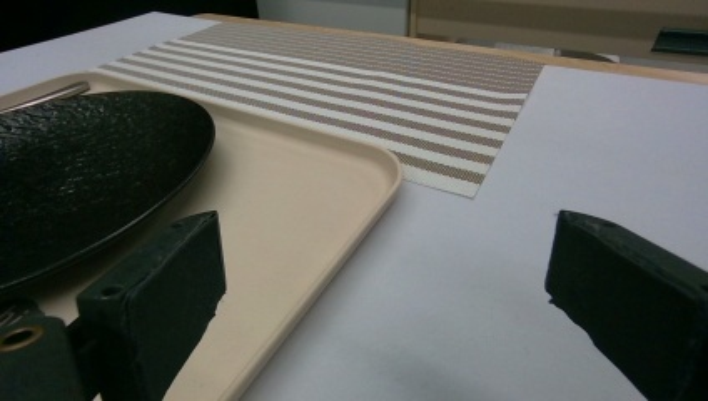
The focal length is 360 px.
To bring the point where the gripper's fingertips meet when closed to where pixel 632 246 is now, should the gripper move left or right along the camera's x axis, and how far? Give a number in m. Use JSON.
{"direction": "right", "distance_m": 0.047}

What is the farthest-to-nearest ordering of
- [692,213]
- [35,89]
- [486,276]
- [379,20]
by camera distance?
[379,20] → [35,89] → [692,213] → [486,276]

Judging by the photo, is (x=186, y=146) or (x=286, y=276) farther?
(x=186, y=146)

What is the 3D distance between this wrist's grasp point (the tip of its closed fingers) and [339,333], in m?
0.063

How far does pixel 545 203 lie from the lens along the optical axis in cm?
20.5

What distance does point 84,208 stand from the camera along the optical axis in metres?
0.207

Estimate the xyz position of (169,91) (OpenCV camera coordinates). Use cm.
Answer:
(-18.0, -10.7, 35.4)

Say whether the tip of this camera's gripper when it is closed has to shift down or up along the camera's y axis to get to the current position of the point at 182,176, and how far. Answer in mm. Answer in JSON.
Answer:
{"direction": "up", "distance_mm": 20}

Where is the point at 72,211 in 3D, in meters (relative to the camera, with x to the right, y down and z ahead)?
(-0.160, 0.007, 0.205)

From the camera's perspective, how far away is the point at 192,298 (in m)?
0.077

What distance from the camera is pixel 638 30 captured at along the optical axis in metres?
1.106

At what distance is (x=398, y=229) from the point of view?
19.5cm

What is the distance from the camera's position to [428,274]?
0.562ft

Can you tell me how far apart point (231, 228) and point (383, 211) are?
0.083m

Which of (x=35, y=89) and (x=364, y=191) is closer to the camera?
(x=364, y=191)

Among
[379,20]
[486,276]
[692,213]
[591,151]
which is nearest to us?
[486,276]

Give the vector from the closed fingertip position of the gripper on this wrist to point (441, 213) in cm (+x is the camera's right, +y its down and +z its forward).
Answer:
(4.1, 0.1, 9.0)

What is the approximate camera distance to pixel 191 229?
7.9 cm

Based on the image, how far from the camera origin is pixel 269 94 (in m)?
0.335

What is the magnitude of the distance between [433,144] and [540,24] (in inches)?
49.88

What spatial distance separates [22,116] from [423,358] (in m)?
0.333

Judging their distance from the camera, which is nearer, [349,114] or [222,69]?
[349,114]

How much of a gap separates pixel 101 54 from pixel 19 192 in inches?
12.44

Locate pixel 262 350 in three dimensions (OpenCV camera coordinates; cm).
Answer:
(-3.3, 5.5, 13.3)

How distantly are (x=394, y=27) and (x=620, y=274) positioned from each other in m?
1.553

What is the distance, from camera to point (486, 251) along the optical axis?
7.10 inches
